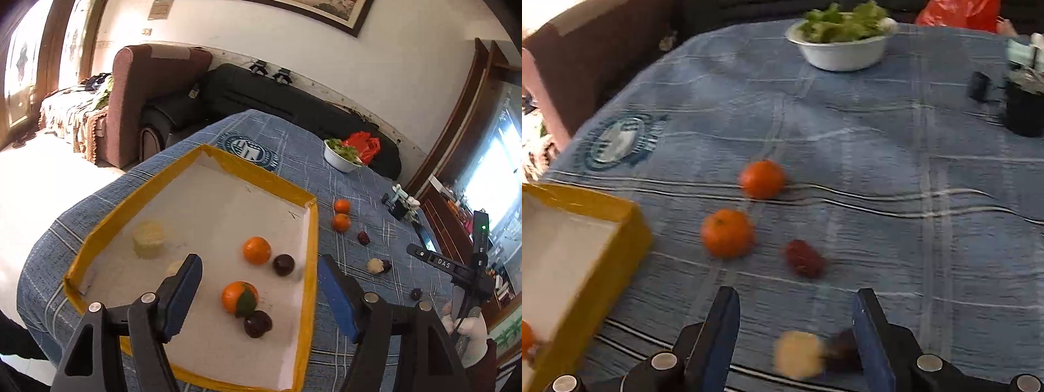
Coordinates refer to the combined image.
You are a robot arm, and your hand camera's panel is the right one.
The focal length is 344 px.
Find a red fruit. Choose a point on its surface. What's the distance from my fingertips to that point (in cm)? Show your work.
Where the fingertips would meet: pixel (796, 303), depth ≈ 12.9 cm
Red fruit: pixel (802, 258), depth ≈ 23.1 cm
Forward = object depth - fingertip depth = 23.1 - 12.9 = 10.2 cm
Right of the fingertips ≈ 0.5 cm
Down from the fingertips ≈ -0.3 cm
Distance = √(forward² + right² + down²) = √(10.2² + 0.5² + (-0.3)²) = 10.2 cm
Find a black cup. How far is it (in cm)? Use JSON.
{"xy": [1026, 107], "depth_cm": 27.4}
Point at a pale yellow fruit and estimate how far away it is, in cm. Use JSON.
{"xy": [796, 354], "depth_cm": 18.4}
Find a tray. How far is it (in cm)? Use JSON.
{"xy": [631, 247], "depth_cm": 25.2}
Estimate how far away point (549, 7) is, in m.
1.83
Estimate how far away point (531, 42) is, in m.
0.91
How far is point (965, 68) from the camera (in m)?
0.40
